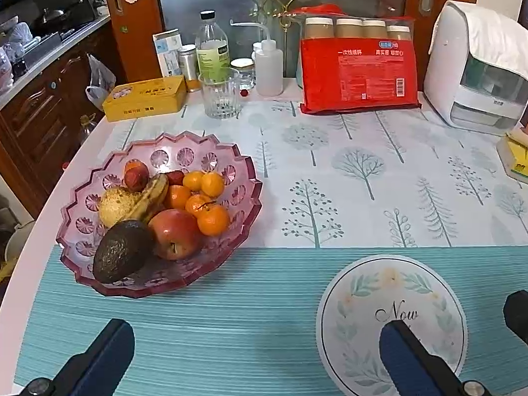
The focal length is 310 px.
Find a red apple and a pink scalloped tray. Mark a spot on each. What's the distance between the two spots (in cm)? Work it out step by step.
Red apple: at (176, 231), depth ≈ 35.2 cm
Pink scalloped tray: at (187, 151), depth ≈ 45.4 cm
Difference across the image ≈ 12.8 cm
Depth difference = 45.4 − 35.2 = 10.2 cm
Total distance = √(difference across the image² + depth difference²) = √(12.8² + 10.2²) = 16.4 cm
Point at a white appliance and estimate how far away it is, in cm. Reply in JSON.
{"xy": [474, 95], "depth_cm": 47.5}
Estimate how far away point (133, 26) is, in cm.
59.7
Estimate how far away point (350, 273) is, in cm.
37.7
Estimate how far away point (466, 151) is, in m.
0.52
